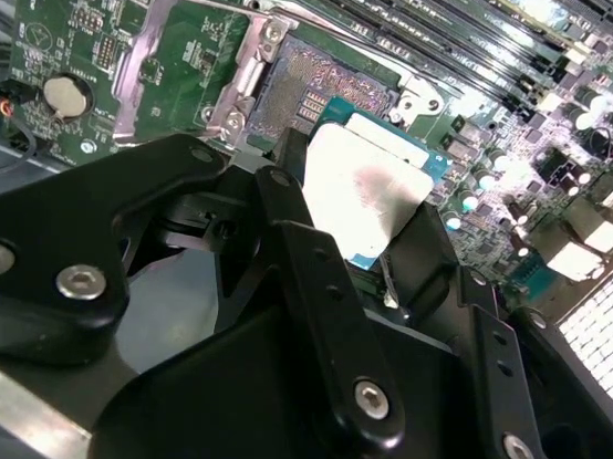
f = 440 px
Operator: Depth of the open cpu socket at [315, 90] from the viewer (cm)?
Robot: 21 cm.
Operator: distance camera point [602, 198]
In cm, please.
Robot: 21 cm.
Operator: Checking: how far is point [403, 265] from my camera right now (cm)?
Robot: 15 cm.
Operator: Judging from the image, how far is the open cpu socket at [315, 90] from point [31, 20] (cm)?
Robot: 13 cm.
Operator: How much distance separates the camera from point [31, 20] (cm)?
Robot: 20 cm.
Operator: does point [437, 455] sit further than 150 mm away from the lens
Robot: Nope.
